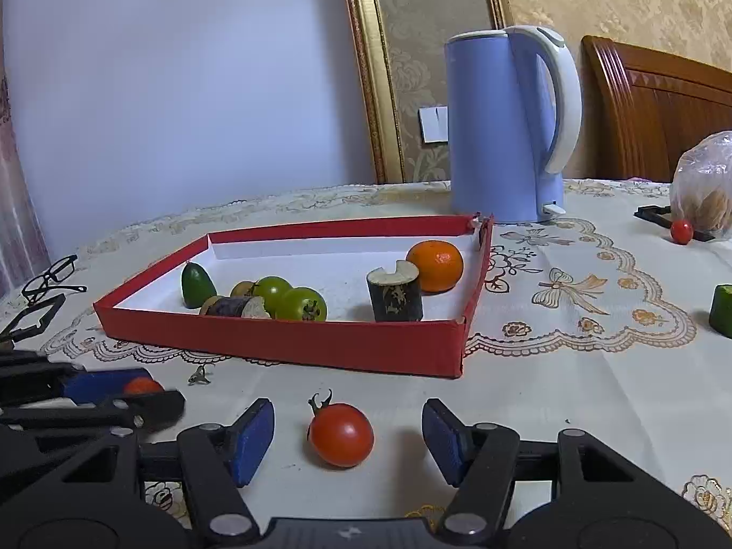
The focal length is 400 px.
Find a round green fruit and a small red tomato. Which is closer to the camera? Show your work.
Round green fruit: pixel (301, 304), depth ≈ 25.1 cm
Small red tomato: pixel (340, 429), depth ≈ 15.7 cm
Compare the depths: 15.7 < 25.1
Closer to the camera: small red tomato
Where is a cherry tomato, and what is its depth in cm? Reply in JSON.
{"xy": [143, 383], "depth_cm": 18.8}
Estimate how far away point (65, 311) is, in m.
0.417
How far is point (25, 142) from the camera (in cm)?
97.6
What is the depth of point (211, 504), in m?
0.061
